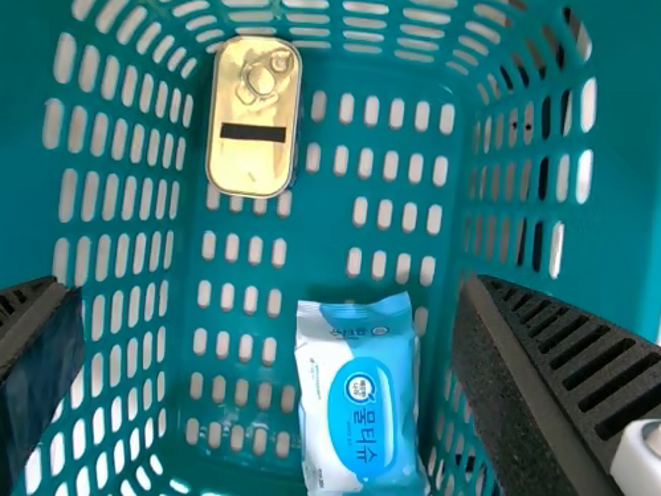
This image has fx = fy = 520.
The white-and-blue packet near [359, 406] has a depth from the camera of 337 mm.
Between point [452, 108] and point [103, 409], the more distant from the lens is point [452, 108].
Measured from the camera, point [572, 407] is 78 mm away.
